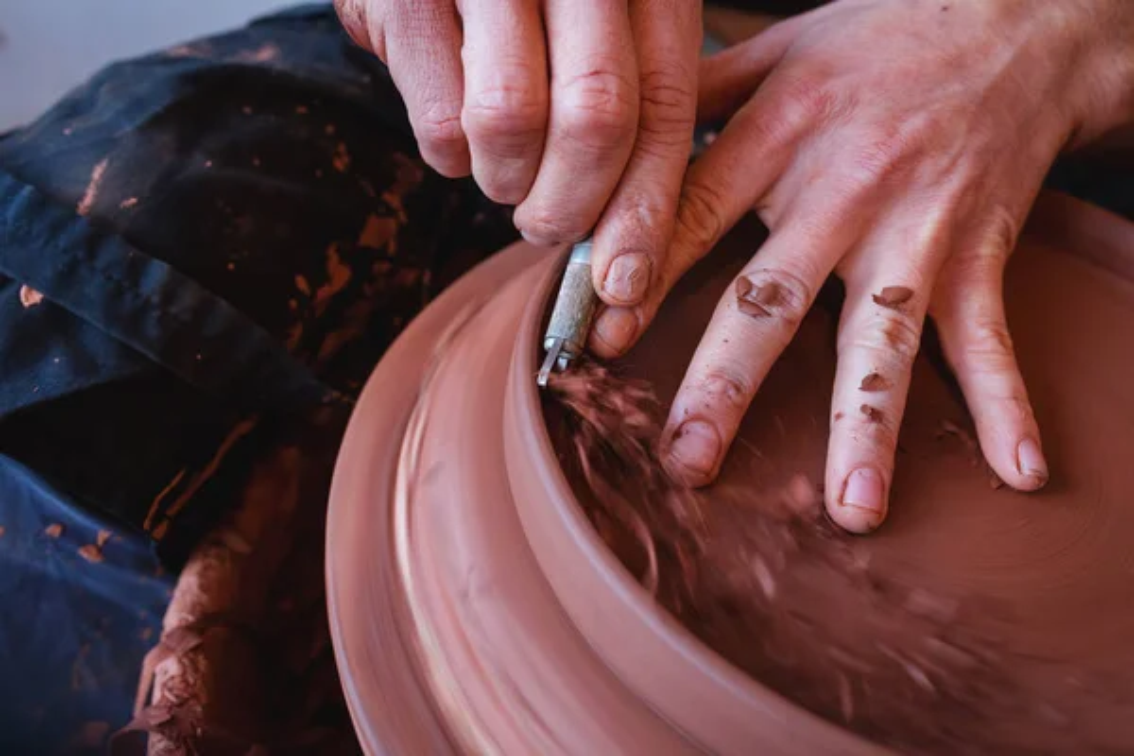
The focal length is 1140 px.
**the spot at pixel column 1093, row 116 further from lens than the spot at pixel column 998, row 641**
Yes

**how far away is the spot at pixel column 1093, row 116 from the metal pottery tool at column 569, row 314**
They're about 22.1 centimetres apart.

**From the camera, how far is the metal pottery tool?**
Roughly 29.3 centimetres.

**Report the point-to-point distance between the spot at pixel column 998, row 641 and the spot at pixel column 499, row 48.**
Best guess: 18.4 centimetres.

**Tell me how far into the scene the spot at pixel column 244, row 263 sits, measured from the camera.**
I'd say 39.5 centimetres.

